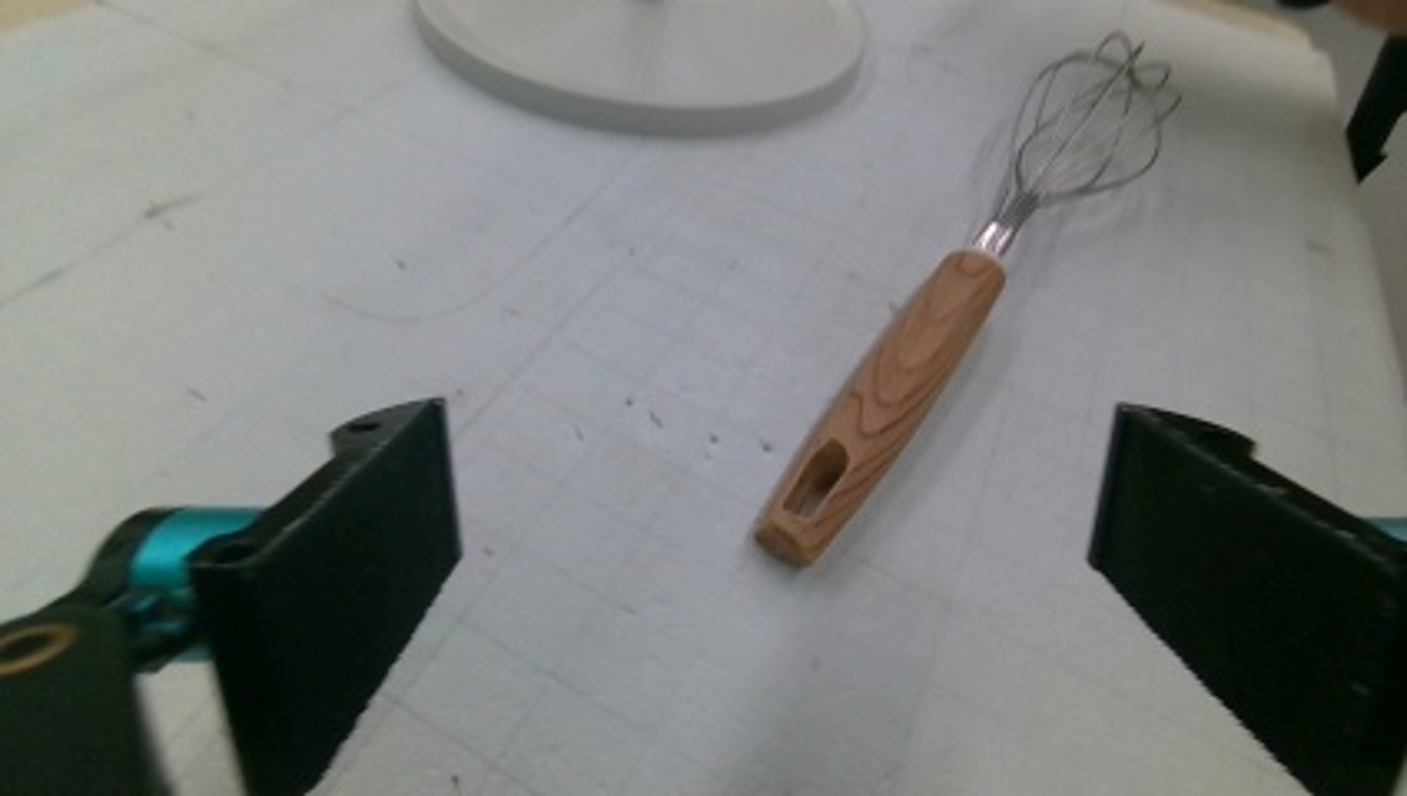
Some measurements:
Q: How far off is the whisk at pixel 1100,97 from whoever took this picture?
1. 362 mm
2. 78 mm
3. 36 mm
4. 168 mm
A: 1.
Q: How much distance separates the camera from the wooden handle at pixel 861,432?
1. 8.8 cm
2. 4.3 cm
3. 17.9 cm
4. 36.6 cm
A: 3.
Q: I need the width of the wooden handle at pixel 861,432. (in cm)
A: 2.1 cm
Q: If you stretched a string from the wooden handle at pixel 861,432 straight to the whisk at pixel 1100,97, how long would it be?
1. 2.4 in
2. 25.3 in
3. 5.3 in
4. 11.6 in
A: 4.
